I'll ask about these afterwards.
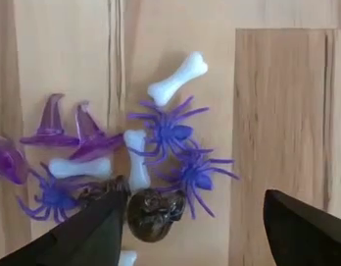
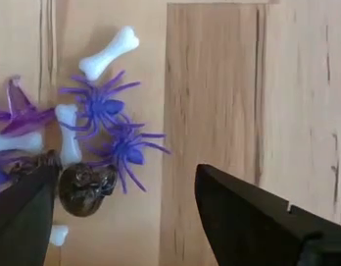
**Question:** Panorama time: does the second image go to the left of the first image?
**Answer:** No.

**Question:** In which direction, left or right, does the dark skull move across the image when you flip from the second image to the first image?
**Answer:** Right.

